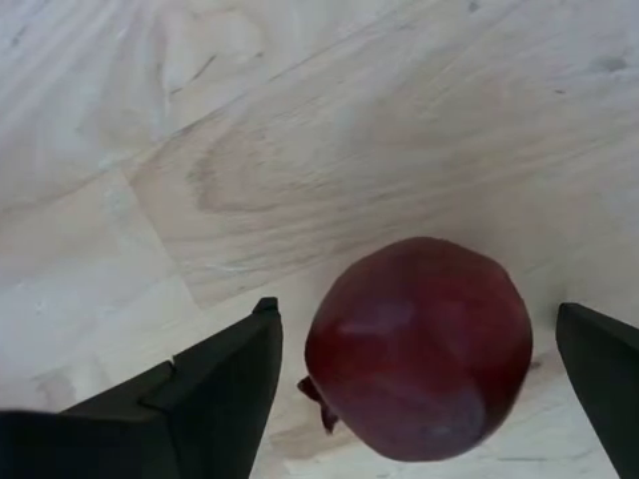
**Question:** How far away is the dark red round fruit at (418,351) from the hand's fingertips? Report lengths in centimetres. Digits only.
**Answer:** 3.5

